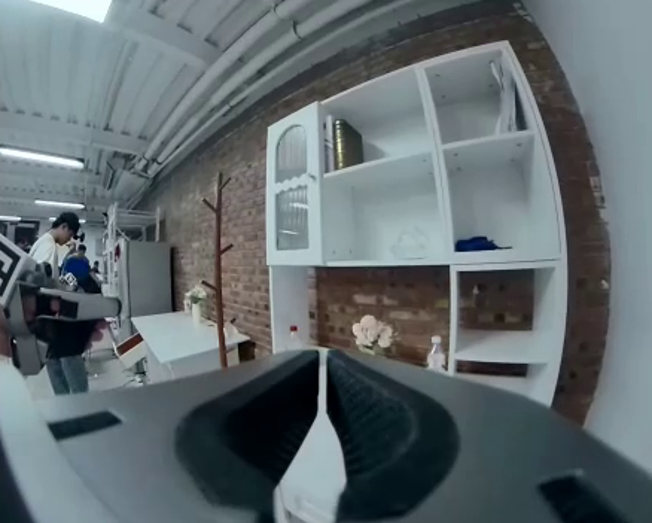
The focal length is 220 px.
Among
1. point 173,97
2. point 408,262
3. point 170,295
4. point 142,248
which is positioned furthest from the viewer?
point 170,295

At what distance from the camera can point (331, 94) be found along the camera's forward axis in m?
1.115

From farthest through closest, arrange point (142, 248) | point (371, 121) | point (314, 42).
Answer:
point (142, 248), point (314, 42), point (371, 121)

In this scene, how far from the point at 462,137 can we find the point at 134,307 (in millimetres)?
3061

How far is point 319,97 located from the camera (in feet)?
3.821

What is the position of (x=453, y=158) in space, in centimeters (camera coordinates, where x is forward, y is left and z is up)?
(60.1, -39.8, 31.0)

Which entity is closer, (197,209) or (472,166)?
(472,166)

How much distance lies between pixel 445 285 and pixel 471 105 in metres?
0.720

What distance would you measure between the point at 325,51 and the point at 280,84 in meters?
0.433

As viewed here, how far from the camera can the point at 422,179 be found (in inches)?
31.47

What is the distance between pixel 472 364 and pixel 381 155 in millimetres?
918

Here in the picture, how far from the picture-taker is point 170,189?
259.0cm

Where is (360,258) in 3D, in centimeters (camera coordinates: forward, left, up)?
(97.0, -15.2, 1.2)

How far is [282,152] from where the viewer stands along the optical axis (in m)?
0.891

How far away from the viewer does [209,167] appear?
75.50 inches

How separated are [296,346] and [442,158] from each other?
921 millimetres

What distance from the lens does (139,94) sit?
1514 millimetres

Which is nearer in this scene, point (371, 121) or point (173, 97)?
point (371, 121)

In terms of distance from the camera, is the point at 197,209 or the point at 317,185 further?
the point at 197,209

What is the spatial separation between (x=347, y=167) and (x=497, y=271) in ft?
2.256

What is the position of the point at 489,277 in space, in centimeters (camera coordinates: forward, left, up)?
(74.9, -61.4, -7.2)

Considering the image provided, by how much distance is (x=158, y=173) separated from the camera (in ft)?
9.572

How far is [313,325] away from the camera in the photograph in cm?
123.3
